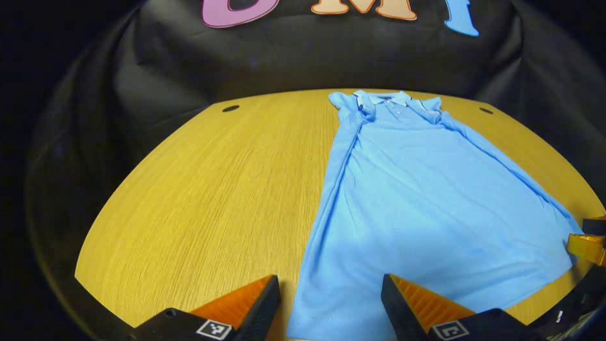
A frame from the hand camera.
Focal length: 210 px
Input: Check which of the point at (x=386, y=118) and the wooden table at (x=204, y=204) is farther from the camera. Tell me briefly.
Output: The more distant is the point at (x=386, y=118).
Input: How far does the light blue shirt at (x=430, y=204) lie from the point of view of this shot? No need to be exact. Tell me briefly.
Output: Somewhere near 18 centimetres.
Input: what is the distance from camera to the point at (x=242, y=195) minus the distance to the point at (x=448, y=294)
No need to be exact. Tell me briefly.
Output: Depth difference is 13 centimetres.
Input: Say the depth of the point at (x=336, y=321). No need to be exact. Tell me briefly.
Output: Somewhere near 11 centimetres.
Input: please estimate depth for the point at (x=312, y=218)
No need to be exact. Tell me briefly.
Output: Around 19 centimetres.
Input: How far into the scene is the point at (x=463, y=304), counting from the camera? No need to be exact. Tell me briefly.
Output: Close to 9 centimetres.
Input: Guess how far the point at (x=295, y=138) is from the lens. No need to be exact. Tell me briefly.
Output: I'd estimate 34 centimetres.
